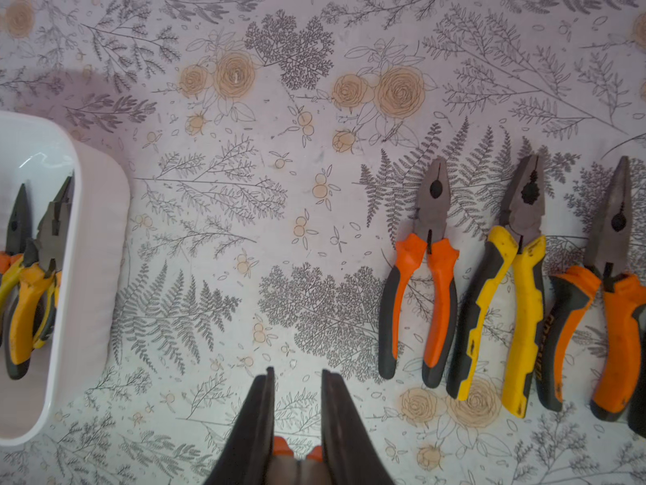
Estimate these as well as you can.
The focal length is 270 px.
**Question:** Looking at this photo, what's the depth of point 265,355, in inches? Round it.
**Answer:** 10 inches

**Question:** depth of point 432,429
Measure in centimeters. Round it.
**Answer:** 23 centimeters

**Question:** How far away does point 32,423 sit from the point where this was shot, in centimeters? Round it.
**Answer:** 21 centimeters

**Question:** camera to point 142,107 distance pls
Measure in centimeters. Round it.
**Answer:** 25 centimeters

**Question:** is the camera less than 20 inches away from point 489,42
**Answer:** yes

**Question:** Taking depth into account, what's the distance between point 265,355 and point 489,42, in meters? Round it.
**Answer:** 0.31 meters

